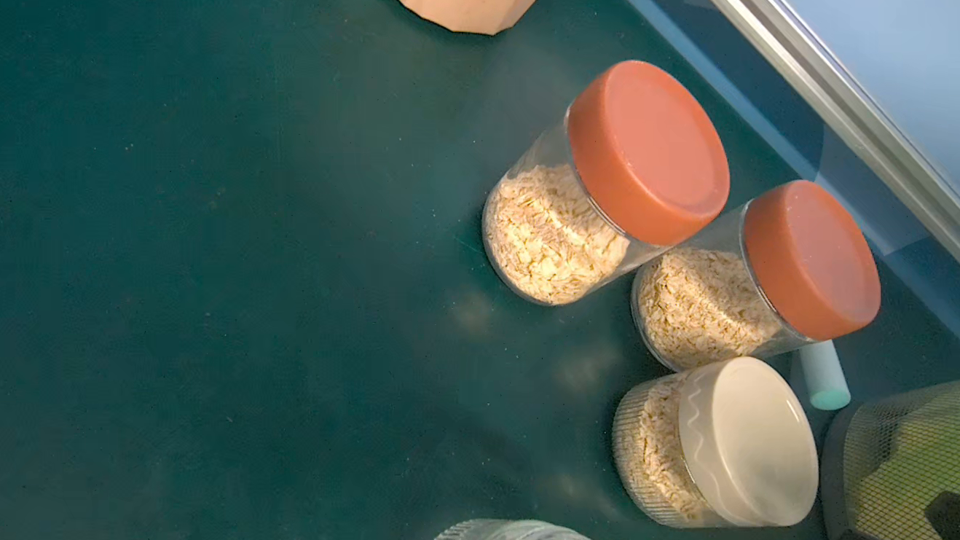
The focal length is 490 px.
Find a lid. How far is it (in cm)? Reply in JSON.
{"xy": [645, 143], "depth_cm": 20.5}
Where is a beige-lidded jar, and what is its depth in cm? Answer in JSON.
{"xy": [714, 438], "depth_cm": 22.5}
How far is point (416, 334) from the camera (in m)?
0.255
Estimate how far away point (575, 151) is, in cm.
21.3
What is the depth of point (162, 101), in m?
0.235
